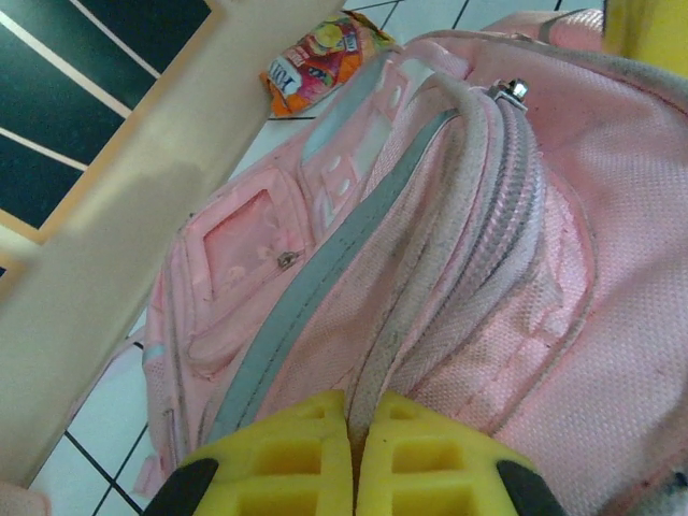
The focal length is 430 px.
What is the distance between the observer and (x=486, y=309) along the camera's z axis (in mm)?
96

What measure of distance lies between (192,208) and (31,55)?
20.3cm

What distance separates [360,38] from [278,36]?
14.7cm

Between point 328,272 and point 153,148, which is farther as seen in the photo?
point 153,148

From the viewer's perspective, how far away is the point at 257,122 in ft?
1.81

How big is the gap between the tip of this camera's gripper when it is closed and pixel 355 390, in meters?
0.01

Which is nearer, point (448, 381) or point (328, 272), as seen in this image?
point (448, 381)

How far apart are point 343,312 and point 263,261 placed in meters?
0.21

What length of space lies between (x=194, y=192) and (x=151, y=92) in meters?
0.12

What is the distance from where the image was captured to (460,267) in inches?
3.80

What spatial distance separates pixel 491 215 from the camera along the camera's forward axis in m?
0.10

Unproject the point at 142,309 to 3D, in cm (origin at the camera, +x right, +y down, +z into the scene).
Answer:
(-21.2, 5.2, 44.9)

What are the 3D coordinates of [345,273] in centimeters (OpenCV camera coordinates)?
(0.1, 0.3, 11.3)

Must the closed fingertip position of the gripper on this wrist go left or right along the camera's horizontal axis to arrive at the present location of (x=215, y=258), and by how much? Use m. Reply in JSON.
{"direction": "left", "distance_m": 0.105}

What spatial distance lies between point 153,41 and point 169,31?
0.02m

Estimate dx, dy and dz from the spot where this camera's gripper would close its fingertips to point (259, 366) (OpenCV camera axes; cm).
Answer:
(-2.4, -0.5, 2.4)

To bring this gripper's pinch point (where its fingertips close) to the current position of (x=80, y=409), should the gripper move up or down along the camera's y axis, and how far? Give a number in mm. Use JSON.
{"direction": "down", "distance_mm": 111}

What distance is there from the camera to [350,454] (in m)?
0.07

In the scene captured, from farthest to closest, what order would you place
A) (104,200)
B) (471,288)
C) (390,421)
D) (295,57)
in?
(295,57) → (104,200) → (471,288) → (390,421)

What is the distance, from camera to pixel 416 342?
0.09m

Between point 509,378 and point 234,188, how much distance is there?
0.31m

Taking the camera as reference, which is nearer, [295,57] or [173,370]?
[173,370]

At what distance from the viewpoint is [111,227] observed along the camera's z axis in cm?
43.8

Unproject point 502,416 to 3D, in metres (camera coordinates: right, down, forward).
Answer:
(0.036, 0.035, 0.094)

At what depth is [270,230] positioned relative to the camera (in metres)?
0.33

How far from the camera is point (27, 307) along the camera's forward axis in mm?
392

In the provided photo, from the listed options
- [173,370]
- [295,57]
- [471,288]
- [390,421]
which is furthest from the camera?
[295,57]
